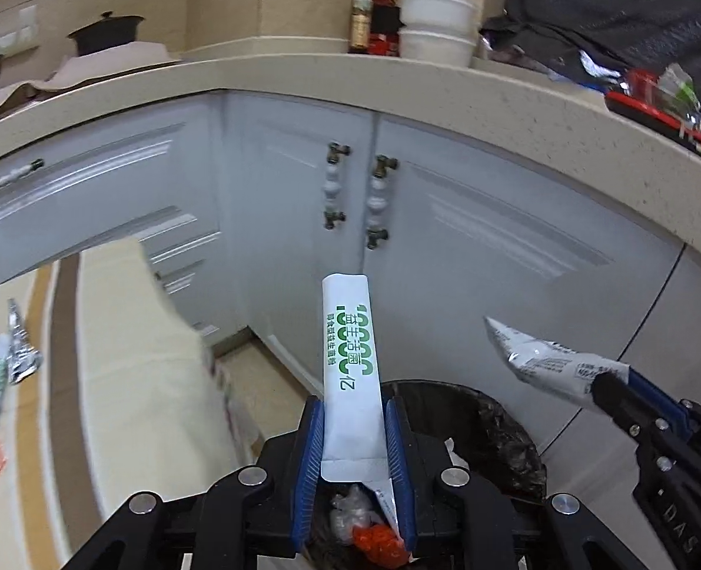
the spot at 473,431 depth value:
41 cm
depth order the spot at 285,291 vs the spot at 378,543 - farther:
The spot at 285,291
more distant: the spot at 371,153 or the spot at 210,222:
The spot at 210,222
distant one of the spot at 428,461, the spot at 52,363:
The spot at 52,363
straight-line distance the spot at 378,543 to the spot at 473,431:
18 cm
distance the spot at 371,153 to the spot at 52,363:
39 cm
